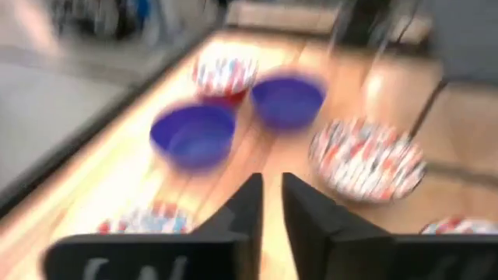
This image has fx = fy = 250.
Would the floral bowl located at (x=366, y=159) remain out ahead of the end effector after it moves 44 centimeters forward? no
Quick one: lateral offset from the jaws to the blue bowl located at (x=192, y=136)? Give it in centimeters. left by 10.0 centimeters
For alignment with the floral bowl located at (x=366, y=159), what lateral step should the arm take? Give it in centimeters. right by 13.9 centimeters
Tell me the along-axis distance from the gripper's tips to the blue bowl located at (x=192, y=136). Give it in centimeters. approximately 27.2 centimeters
